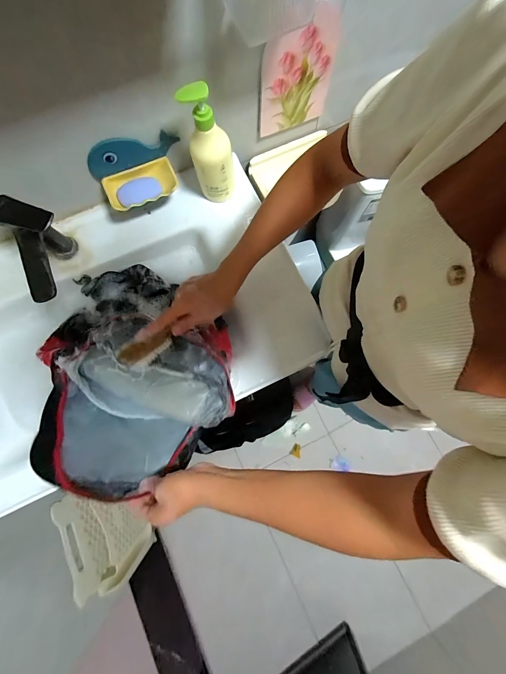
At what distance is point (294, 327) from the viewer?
0.53m

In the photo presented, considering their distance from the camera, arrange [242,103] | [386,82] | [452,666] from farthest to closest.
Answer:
[452,666] → [242,103] → [386,82]

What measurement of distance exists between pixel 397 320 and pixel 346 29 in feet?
1.75

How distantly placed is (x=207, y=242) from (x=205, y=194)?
10.1cm

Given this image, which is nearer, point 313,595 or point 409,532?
point 409,532

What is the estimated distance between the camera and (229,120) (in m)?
0.50

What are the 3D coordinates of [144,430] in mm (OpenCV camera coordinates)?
(-176, 149, 477)

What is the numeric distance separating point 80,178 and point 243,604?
1.60 metres

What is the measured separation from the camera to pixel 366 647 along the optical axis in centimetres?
111.6

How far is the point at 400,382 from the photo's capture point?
27.8cm

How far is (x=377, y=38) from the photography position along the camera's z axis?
0.46 meters

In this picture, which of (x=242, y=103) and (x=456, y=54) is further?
(x=242, y=103)

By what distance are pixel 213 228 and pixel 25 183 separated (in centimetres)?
32.1

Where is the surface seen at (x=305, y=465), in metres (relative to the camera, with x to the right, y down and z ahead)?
(0.218, 0.520, 1.195)

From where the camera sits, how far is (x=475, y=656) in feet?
3.54

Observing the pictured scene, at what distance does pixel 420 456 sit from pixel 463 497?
1136 millimetres

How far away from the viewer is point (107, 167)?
19.08 inches

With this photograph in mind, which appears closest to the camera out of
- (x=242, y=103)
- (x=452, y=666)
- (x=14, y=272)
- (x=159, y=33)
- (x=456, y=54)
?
(x=456, y=54)

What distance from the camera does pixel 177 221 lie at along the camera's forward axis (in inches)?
22.14

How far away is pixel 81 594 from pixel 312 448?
862mm

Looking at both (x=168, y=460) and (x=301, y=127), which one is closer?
(x=168, y=460)

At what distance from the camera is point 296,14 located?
328mm

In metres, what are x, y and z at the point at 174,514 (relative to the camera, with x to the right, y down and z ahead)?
(-0.099, 0.225, 0.383)
